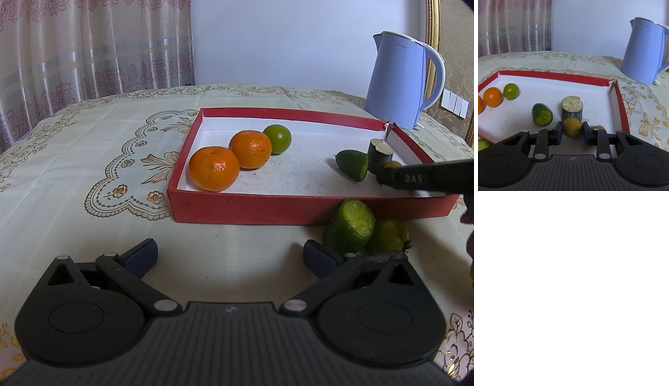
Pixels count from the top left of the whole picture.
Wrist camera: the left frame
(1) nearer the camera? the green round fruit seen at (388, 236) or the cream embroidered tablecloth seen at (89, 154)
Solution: green round fruit
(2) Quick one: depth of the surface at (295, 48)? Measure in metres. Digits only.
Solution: 0.913
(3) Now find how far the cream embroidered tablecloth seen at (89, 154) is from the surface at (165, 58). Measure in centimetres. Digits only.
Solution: 100.3
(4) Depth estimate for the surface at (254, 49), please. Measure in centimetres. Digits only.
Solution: 99.0
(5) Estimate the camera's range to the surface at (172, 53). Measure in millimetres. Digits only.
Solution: 1045
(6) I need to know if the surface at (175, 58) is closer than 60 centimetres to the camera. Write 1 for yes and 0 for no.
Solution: 0
